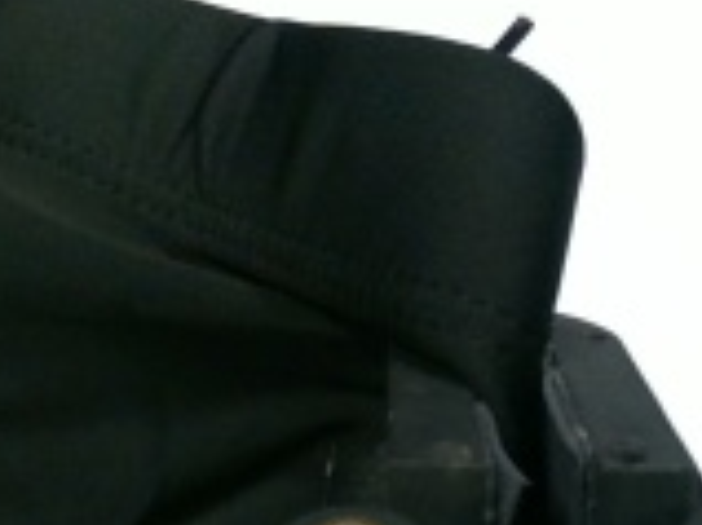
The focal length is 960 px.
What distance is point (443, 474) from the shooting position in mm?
78

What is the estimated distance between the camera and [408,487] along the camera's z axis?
78 mm

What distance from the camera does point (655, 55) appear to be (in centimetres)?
28.1

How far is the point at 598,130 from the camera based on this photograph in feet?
0.851

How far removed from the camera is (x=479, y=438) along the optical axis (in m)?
0.085
